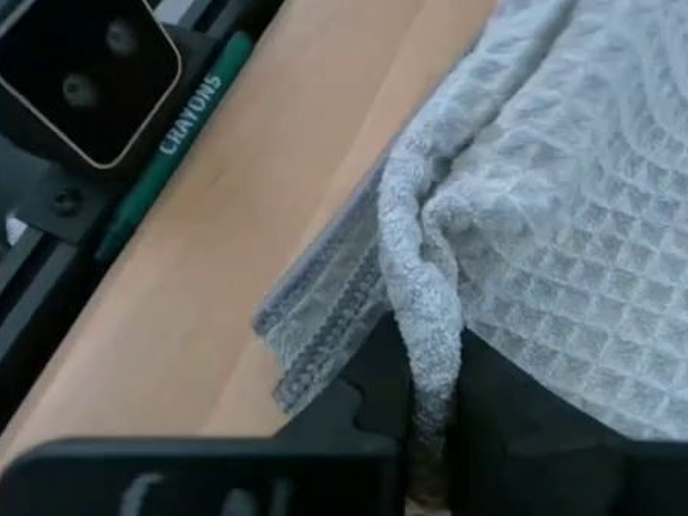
The distance between the lens and the spot at pixel 436,180 is 11.1 centimetres.
The depth of the spot at pixel 135,427 is 13.0 centimetres.
The spot at pixel 99,155 has a depth from the camera of 13.7 centimetres.
